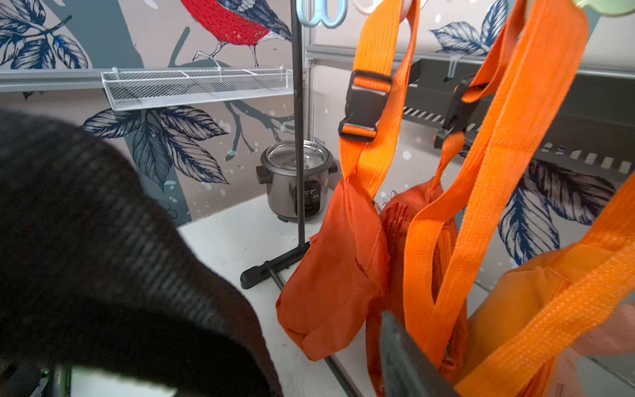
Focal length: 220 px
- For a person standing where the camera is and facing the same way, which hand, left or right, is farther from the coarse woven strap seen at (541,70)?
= left
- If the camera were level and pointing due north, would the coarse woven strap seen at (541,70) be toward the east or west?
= east
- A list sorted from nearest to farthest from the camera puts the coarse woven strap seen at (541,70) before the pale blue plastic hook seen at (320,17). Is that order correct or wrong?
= correct
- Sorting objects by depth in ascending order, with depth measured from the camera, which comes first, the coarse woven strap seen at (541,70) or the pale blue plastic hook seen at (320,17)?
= the coarse woven strap
